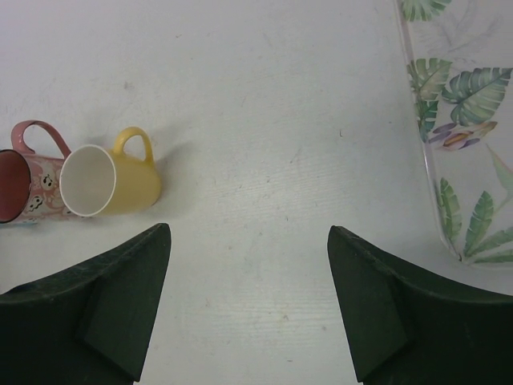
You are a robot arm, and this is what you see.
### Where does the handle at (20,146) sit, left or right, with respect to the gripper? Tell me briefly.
Left, I think.

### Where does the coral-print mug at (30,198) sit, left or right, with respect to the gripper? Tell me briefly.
Left, I think.

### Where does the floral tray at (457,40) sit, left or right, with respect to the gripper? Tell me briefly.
Right, I think.

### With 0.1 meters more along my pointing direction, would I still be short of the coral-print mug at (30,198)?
yes

